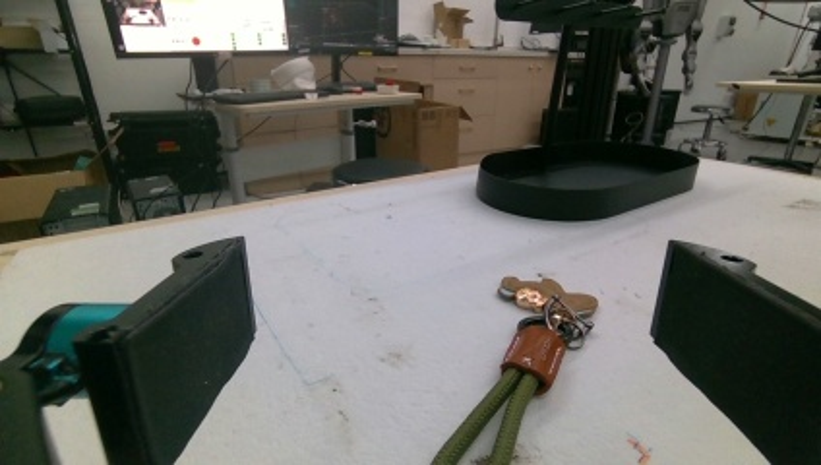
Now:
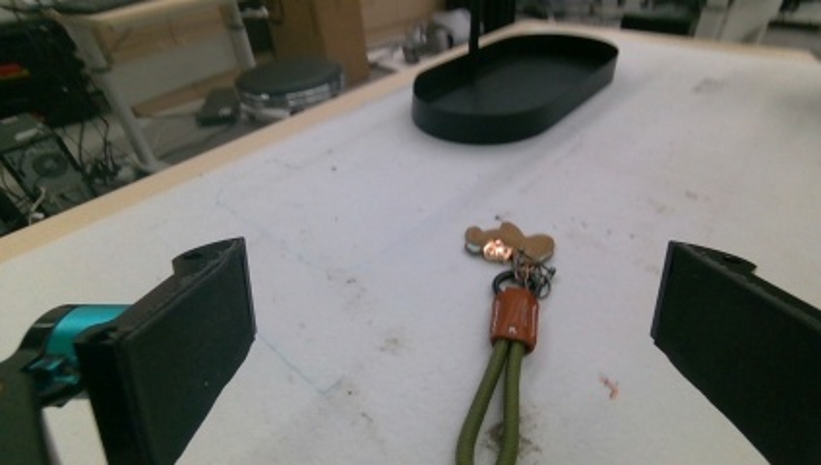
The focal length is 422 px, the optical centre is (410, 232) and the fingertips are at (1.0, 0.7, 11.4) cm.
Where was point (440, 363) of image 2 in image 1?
[440, 384]
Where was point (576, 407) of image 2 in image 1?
[590, 461]
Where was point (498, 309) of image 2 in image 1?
[517, 343]
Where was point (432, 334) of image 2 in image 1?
[440, 357]
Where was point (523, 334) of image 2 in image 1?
[539, 367]
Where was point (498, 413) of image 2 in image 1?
[490, 446]
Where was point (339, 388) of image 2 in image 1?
[325, 384]
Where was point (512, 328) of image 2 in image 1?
[527, 359]
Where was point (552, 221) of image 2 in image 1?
[600, 287]
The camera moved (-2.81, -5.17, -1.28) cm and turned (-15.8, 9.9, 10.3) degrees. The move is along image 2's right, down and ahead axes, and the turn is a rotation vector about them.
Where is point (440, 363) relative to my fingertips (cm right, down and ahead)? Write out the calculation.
Match in image 1: (440, 384)
Lens distortion: small
Corrected for the turn = (440, 384) rotated by (15.8, -9.9, -10.3) degrees = (382, 261)
Shift in y = 261 - 363 = -102 px
Pixels from centre = 261 - 232 = 29 px
Depth = (focal length * move down - pixels from centre * move ahead) / shift = (422 * (-5.17) - 29 * (-1.28)) / (-102) = (-2181.74 - (-37.12)) / (-102) = -2144.62 / (-102) = 21.0 cm
Right of the camera = (x - centre x) * depth / focal length = (440 - 410) * 21.0 / 422 = 1.5 cm
Down from the camera = (y - centre y) * depth / focal length = (363 - 232) * 21.0 / 422 = 6.5 cm
From the fingertips = (right, down, depth) - fingertips = (1.5, 6.5, 21.0) - (1.0, 0.7, 11.4) = (0.5, 5.8, 9.6) cm
Would the fingertips close on that exact spot? no
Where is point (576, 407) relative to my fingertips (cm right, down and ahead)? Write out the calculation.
Match in image 1: (590, 461)
Lens distortion: small
Corrected for the turn = (590, 461) rotated by (15.8, -9.9, -10.3) degrees = (520, 295)
Shift in y = 295 - 407 = -112 px
Pixels from centre = 295 - 232 = 63 px
Depth = (focal length * move down - pixels from centre * move ahead) / shift = (422 * (-5.17) - 63 * (-1.28)) / (-112) = (-2181.74 - (-80.64)) / (-112) = -2101.1 / (-112) = 18.8 cm
Right of the camera = (x - centre x) * depth / focal length = (576 - 410) * 18.8 / 422 = 7.4 cm
Down from the camera = (y - centre y) * depth / focal length = (407 - 232) * 18.8 / 422 = 7.8 cm
From the fingertips = (right, down, depth) - fingertips = (7.4, 7.8, 18.8) - (1.0, 0.7, 11.4) = (6.4, 7.1, 7.4) cm
Would the fingertips close on that exact spot? no
